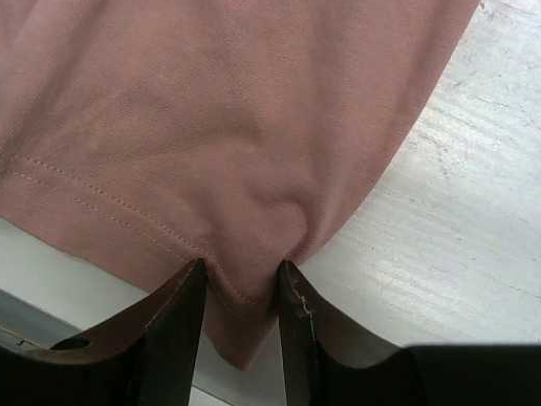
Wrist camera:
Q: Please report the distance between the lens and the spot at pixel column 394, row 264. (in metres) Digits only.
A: 0.145
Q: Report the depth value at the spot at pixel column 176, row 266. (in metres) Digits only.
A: 0.150
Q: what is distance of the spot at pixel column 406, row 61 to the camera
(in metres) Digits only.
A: 0.132
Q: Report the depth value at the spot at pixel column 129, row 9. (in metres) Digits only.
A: 0.138
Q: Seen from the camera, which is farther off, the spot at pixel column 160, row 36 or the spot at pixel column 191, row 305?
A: spot at pixel column 160, row 36
